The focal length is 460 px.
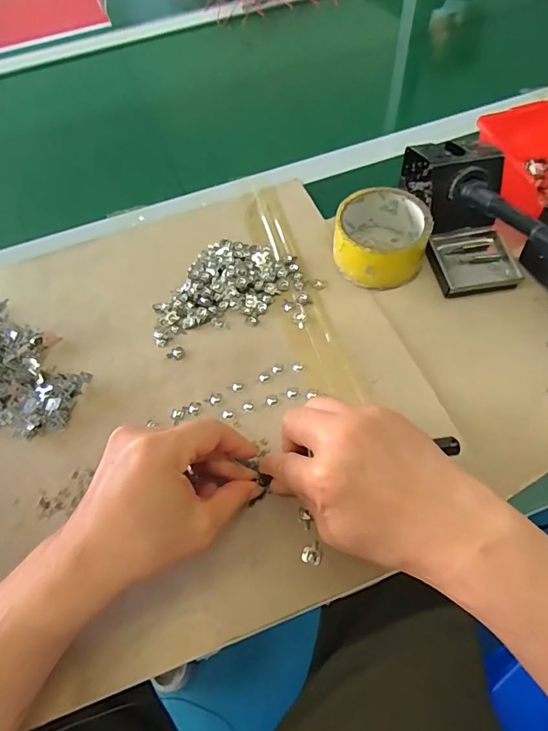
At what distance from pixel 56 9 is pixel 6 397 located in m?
1.019

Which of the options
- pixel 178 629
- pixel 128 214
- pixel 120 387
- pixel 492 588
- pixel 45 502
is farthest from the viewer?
pixel 128 214

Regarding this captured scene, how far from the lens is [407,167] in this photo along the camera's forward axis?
48.6 centimetres

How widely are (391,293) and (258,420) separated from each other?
0.178 m

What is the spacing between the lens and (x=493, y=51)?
142.9cm

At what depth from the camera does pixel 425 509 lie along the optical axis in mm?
248

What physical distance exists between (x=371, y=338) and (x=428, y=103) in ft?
5.025

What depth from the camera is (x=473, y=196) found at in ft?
1.306

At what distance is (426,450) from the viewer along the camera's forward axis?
27.4cm

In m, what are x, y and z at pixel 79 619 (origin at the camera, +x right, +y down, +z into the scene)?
(-0.108, 0.141, 0.254)

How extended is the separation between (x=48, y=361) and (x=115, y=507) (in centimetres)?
22.0

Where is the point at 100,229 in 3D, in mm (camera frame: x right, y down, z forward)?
(-187, -146, 490)

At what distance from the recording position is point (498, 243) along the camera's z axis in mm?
442

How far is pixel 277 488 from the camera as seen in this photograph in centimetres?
33.3

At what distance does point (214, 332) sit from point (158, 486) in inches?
7.51

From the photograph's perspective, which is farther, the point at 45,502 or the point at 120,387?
the point at 120,387

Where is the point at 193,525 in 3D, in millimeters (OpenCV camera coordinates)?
(-48, 95, 272)

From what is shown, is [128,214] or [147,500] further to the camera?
[128,214]

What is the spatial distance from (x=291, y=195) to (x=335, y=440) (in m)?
0.340

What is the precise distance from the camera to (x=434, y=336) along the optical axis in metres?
0.404

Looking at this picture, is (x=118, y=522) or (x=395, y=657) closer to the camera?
(x=118, y=522)

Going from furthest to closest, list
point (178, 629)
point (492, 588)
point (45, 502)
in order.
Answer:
point (45, 502)
point (178, 629)
point (492, 588)

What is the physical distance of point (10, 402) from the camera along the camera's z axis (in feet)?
1.306
